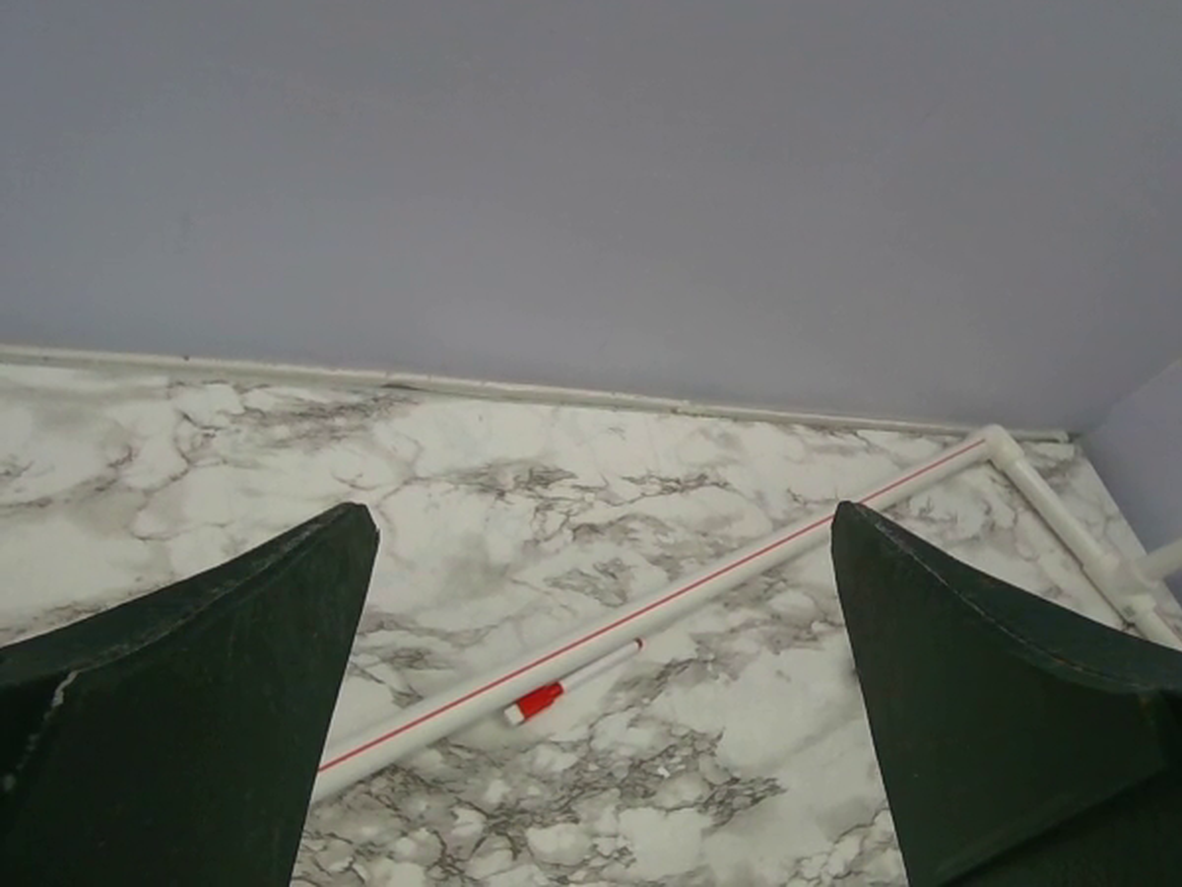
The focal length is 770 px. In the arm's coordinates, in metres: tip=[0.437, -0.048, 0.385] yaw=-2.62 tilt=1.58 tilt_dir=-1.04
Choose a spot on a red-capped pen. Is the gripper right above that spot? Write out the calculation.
Red-capped pen: at (572, 679)
Where the gripper would land: (367, 879)
Error right in the image ≈ 0.106 m
Error up in the image ≈ 0.126 m
Image right, in the arm's axes = (cos(yaw), sin(yaw)) = (cos(-2.62), sin(-2.62)) = (-0.867, -0.498)
Image up, in the arm's axes = (-sin(yaw), cos(yaw)) = (0.498, -0.867)
Move = error right · image right + error up · image up = 0.106 · (-0.867, -0.498) + 0.126 · (0.498, -0.867) = (-0.029, -0.162) m
Target = tip + move = (0.437, -0.048) + (-0.029, -0.162) = (0.408, -0.210) m
Length of the move = √((-0.029)² + (-0.162)²) = 0.165 m
Lined up (within 0.02 m)? 0.165 ≥ 0.02, so no
